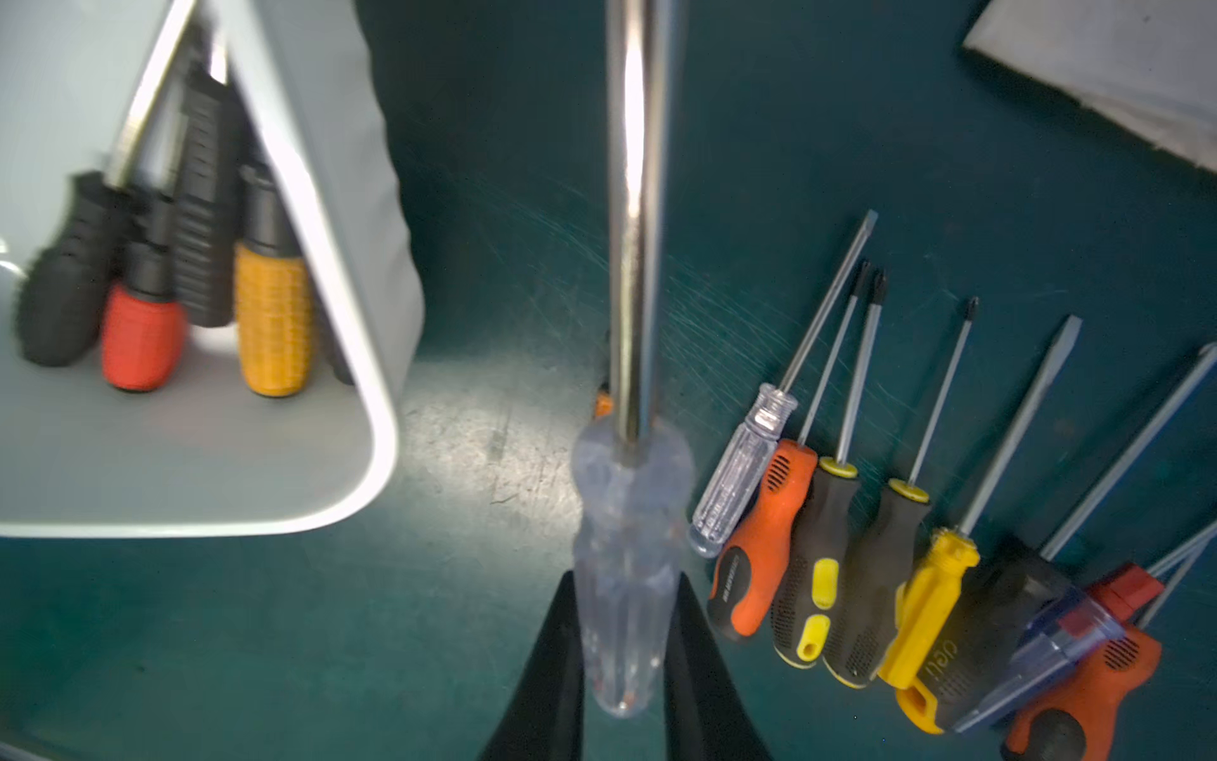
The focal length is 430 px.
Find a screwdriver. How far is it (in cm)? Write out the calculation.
Pixel: (805, 600)
Edges: (791, 664), (879, 270)
Apparent span = √((879 − 791)² + (664 − 270)²) = 404 px
Physical span ≈ 15.4 cm
Distance from the camera = focal length × physical span / apparent span = 430 × 15.4 / 404 = 16.4 cm
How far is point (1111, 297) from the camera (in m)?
0.162
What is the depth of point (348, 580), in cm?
21.3
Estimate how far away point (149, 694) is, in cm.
23.8
